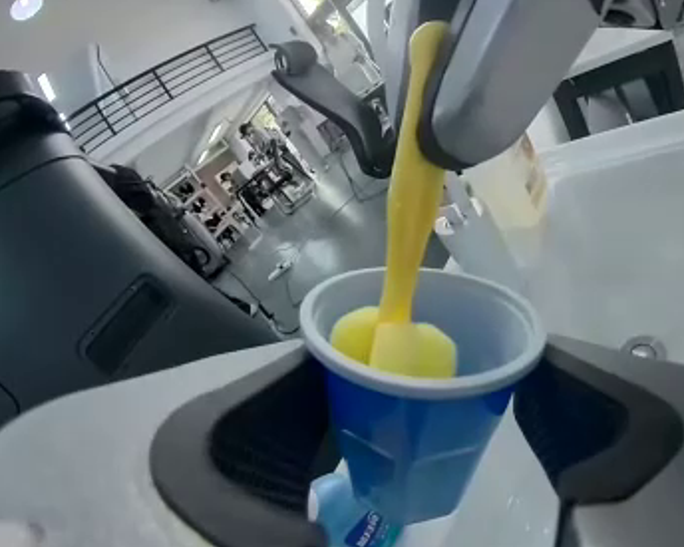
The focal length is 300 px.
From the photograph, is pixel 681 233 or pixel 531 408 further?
pixel 681 233

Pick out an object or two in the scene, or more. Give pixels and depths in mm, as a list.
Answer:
- yellow brush [408, 199]: 76 mm
- blue cup [416, 418]: 82 mm

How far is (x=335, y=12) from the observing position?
407.6cm

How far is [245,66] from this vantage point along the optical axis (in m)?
5.102

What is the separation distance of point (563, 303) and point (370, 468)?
281 millimetres

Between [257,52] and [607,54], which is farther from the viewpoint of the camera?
[257,52]

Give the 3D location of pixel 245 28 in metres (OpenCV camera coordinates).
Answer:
(-2.319, -4.835, 4.986)

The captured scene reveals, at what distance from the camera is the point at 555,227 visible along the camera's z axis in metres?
0.312

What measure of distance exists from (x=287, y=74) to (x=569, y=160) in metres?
1.210

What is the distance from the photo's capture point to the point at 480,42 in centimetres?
4.7

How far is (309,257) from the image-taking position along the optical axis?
2436mm

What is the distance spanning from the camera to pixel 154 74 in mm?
4336

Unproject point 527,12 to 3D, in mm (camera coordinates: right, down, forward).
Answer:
(38, -54, 39)

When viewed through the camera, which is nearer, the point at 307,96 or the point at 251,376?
the point at 251,376

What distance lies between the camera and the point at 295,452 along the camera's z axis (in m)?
0.099

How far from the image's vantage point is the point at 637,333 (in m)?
0.275

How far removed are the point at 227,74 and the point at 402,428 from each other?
6580 mm

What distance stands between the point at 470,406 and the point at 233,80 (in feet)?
21.639
